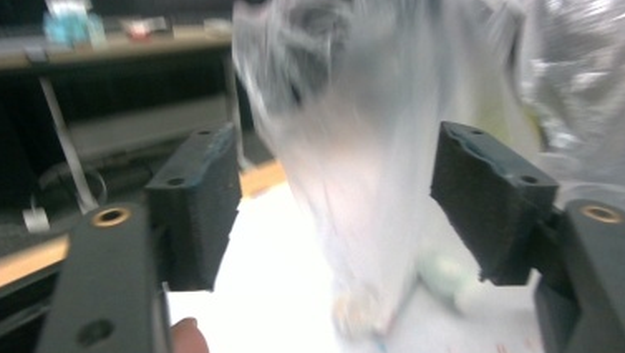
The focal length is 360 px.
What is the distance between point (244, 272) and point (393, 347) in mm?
169

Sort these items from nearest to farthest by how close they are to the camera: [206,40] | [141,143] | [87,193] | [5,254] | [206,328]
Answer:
[206,328]
[206,40]
[5,254]
[87,193]
[141,143]

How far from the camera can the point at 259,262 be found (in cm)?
40.2

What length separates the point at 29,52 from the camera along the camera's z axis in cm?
97.6

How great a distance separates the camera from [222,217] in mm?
93

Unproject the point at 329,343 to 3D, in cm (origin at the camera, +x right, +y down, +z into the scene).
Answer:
(1.5, 14.7, 31.5)

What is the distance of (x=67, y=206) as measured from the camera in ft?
5.188

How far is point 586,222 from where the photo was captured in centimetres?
6.7

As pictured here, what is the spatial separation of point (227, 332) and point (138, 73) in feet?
5.061

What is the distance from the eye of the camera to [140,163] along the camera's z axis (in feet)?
6.460

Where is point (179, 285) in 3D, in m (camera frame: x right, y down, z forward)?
(-0.030, 0.025, 0.081)

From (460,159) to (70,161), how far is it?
1.728m

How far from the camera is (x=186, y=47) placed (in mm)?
1121

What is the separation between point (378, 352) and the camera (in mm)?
310

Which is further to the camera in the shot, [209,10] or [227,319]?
[209,10]

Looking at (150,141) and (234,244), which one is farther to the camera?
(150,141)

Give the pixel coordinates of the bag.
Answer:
[357, 140]

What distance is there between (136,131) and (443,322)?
1.664 metres
